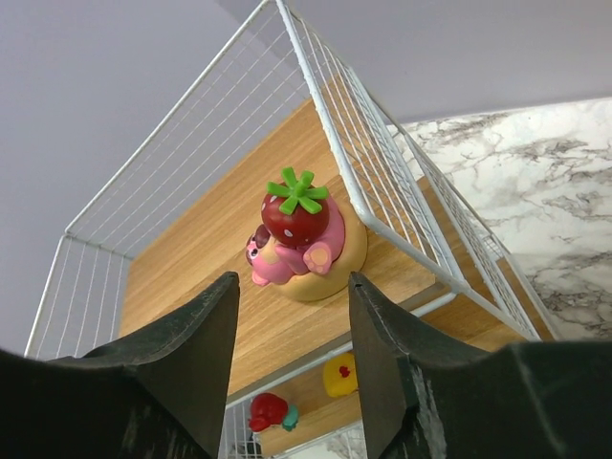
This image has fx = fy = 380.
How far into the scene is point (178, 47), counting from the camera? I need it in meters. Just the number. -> 0.604
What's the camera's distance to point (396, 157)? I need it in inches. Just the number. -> 8.4
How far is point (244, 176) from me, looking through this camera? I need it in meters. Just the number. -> 0.304
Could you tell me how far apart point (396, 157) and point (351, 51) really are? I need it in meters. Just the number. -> 0.527
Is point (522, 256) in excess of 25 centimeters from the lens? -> Yes.
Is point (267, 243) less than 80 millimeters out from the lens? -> No.
